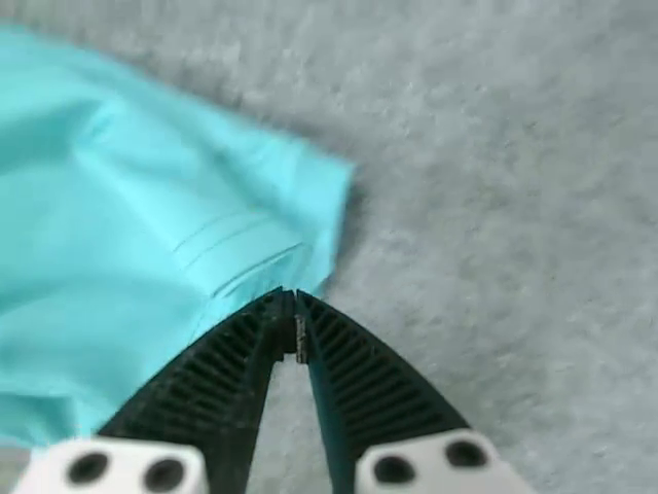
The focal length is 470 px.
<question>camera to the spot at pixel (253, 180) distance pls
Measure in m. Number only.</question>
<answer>0.187</answer>
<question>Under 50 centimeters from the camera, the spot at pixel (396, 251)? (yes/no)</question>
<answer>Yes</answer>
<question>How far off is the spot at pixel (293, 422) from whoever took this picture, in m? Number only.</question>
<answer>0.223</answer>
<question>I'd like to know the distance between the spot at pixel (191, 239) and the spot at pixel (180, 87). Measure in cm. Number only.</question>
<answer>6.1</answer>
